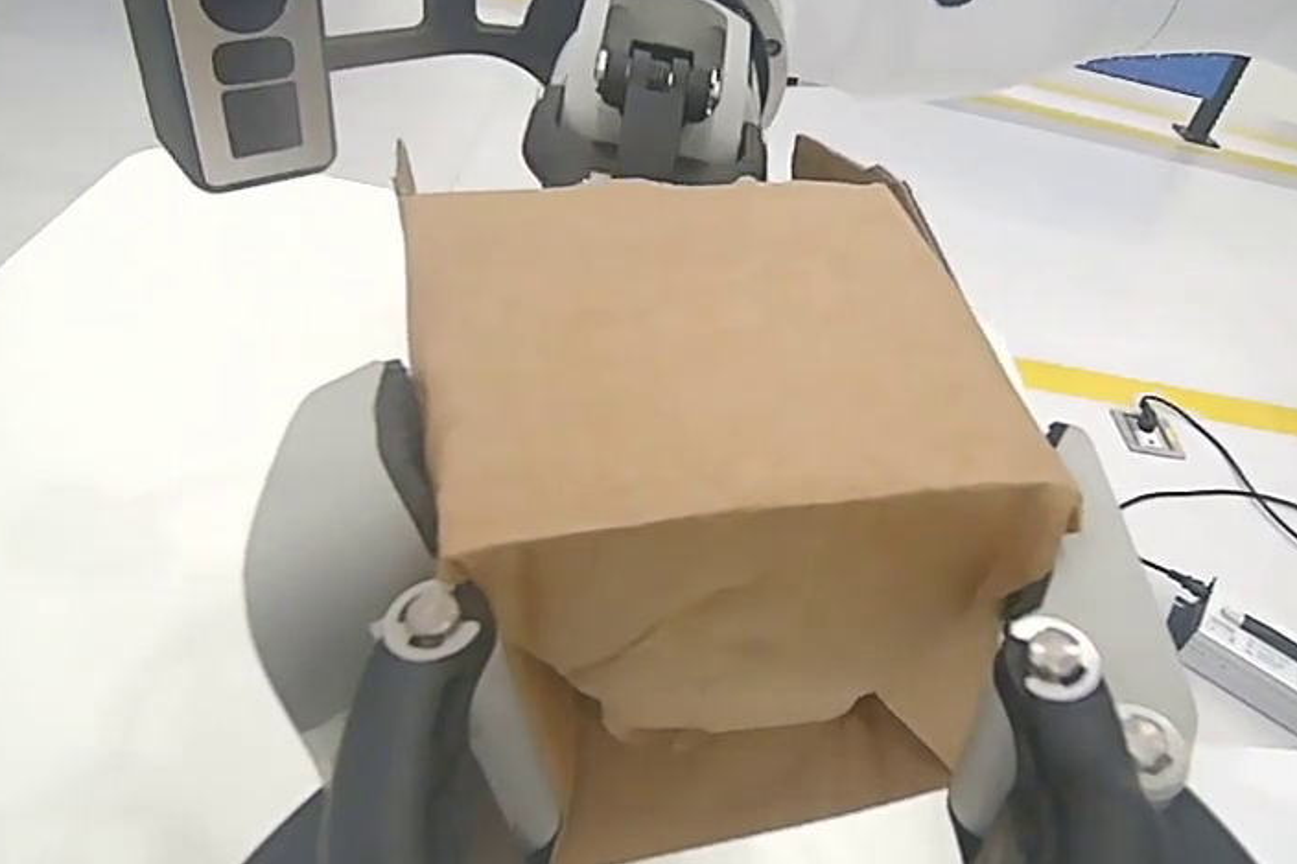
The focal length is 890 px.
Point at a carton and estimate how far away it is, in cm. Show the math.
Position in the image: (712, 369)
Opposite edges: (439, 529), (1020, 401)
Apparent span = √((1020 − 439)² + (529 − 401)²) = 595 px
True span ≈ 6.7 cm
Depth = focal length × true span / apparent span = 890 × 6.7 / 595 = 10.0 cm
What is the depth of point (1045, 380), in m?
1.81
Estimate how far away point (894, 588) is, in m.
0.10
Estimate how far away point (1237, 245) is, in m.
2.47
